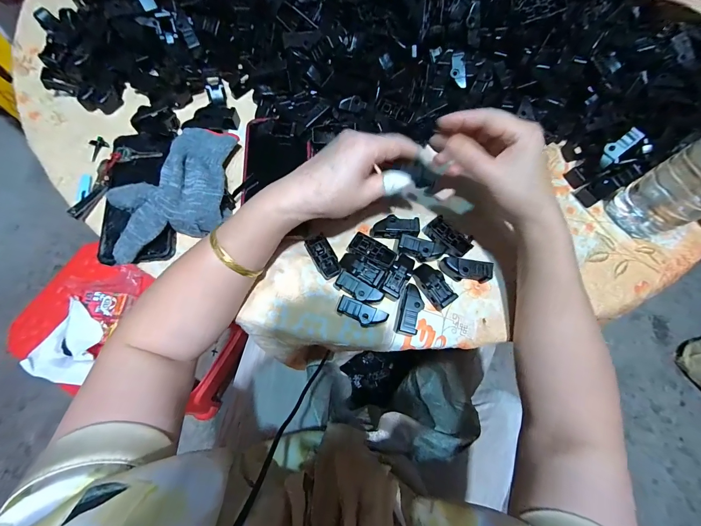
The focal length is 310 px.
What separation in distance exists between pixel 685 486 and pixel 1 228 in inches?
103.89

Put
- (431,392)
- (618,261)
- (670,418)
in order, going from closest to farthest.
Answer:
(618,261) → (431,392) → (670,418)

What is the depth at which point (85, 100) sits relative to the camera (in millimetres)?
397

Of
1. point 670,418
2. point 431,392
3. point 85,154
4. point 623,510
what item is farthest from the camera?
point 670,418

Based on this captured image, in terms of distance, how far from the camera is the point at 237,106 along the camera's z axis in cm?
41.0

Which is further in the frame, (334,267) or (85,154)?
(85,154)

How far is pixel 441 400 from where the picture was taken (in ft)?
1.93

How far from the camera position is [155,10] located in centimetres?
39.1

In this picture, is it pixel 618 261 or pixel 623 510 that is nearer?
pixel 623 510

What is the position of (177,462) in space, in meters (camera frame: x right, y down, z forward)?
(-0.121, 0.139, 0.217)

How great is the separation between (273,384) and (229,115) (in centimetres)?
41.1

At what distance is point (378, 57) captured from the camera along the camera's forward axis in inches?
14.42

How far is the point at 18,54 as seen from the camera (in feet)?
1.46

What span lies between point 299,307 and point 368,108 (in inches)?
9.68

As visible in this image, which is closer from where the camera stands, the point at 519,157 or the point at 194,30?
the point at 519,157

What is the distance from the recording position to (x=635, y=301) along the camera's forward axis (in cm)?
32.8

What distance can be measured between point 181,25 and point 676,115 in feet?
1.96

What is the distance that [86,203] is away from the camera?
0.35 metres

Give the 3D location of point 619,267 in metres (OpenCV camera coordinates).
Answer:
(0.293, 0.004, 0.339)

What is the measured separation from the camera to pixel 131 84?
40.6 centimetres

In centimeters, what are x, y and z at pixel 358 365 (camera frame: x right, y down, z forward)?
(2.4, 29.0, 88.3)

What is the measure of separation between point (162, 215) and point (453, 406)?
544mm

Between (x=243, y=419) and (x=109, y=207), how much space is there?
0.36 metres
